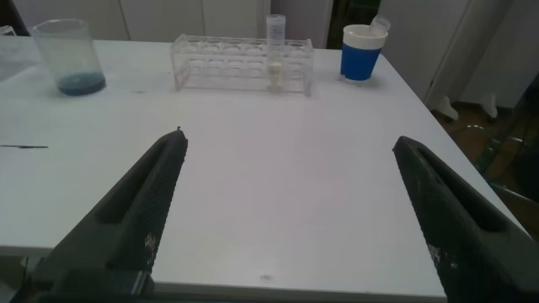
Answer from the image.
Which side of the blue-and-white paper cup located at x=362, y=45 needs a block so the emptied graduated tube located at x=275, y=20 can't slide sideways into it, left or right, from the camera's view?
A. left B. right
A. left
A lid slides in horizontally and hides the blue-and-white paper cup located at x=362, y=45 only after hiding the emptied graduated tube located at x=275, y=20. From which side of the image does it enter: left or right?
A. left B. right
A. left
